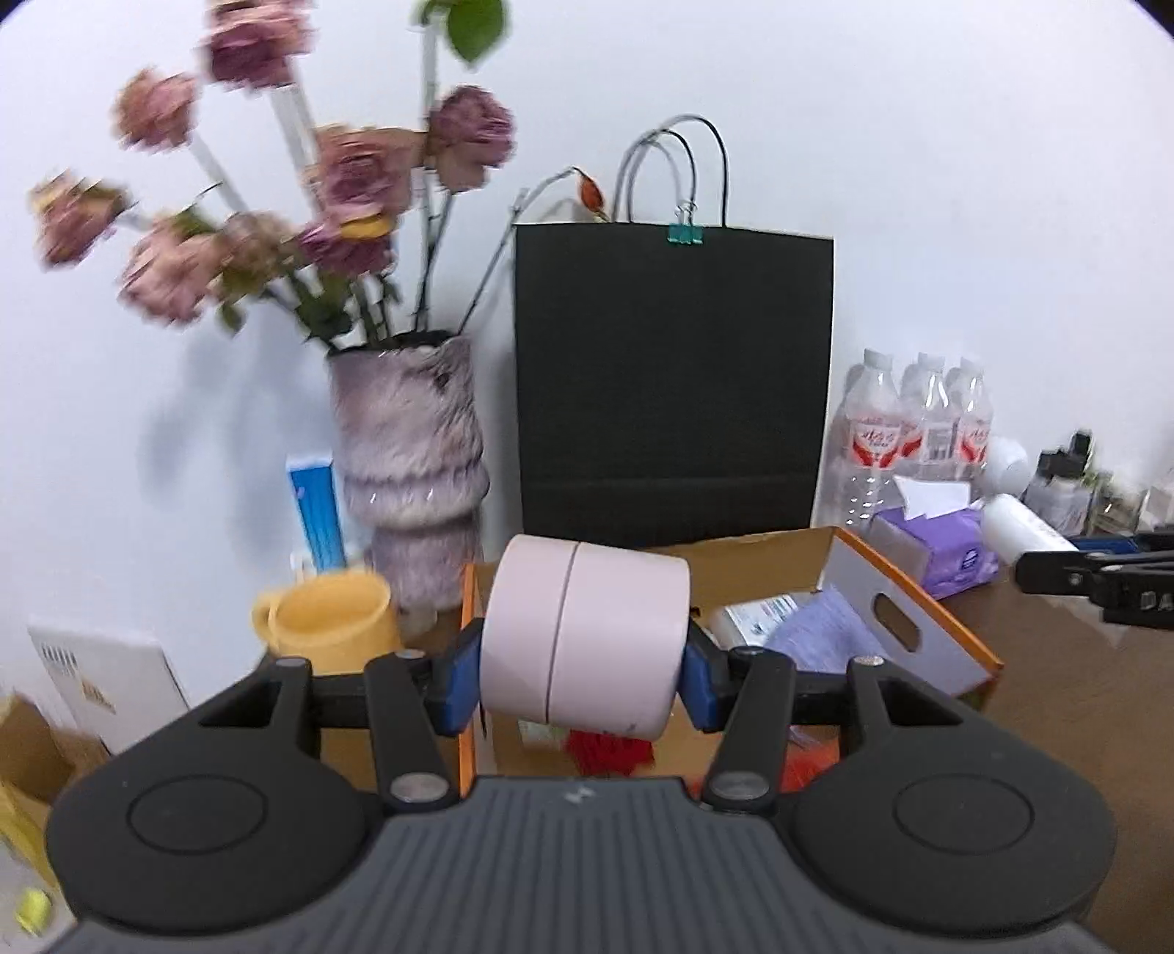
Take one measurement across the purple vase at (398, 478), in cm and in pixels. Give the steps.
Actual size ~ 12.6 cm
Opposite edges: (343, 485), (485, 468)
Size in the image = sqrt((485 - 343)**2 + (485 - 468)**2) = 143 px
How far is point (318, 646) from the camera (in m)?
0.326
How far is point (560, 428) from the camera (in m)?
0.425
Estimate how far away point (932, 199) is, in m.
0.466
